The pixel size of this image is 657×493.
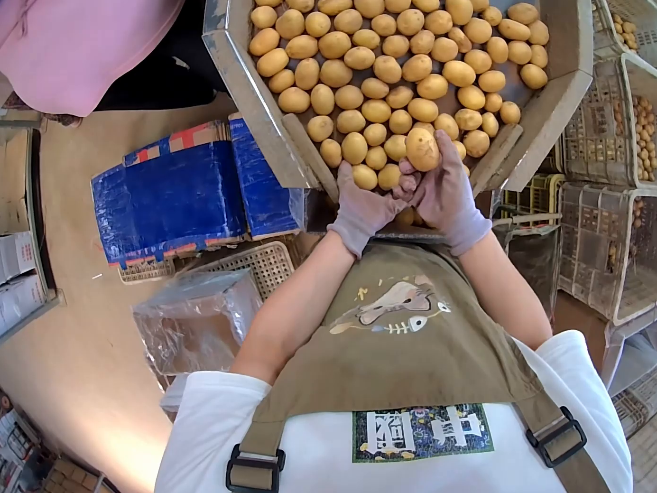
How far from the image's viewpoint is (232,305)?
2.640 ft

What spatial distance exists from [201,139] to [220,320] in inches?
23.24

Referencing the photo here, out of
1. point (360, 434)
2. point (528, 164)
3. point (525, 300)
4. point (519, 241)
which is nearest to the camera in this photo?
point (360, 434)

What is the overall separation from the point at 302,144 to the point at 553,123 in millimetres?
390

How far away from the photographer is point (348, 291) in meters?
0.40

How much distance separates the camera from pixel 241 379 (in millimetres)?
260

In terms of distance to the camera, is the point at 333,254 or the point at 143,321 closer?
the point at 333,254

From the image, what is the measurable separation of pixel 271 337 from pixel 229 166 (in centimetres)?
74.5

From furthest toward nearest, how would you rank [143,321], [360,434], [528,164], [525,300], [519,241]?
1. [143,321]
2. [519,241]
3. [528,164]
4. [525,300]
5. [360,434]

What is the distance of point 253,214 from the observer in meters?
0.89

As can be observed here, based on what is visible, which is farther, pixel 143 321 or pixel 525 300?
pixel 143 321

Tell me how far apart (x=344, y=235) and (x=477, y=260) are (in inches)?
7.22

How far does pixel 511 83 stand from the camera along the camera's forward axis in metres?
0.39

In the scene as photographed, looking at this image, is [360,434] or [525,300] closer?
[360,434]

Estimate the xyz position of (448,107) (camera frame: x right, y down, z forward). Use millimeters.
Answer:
(197, -243, 434)

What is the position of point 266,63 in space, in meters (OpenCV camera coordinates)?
(-0.105, -0.281, 0.383)

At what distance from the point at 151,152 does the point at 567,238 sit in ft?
4.64

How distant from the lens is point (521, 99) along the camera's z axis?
0.41 metres

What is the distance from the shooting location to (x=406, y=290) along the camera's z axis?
13.03 inches

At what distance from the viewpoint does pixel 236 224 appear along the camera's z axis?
0.96m

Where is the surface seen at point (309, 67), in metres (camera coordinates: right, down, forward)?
(-0.038, -0.270, 0.387)

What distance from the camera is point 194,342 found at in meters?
0.90

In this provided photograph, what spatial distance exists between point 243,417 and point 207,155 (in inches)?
34.86
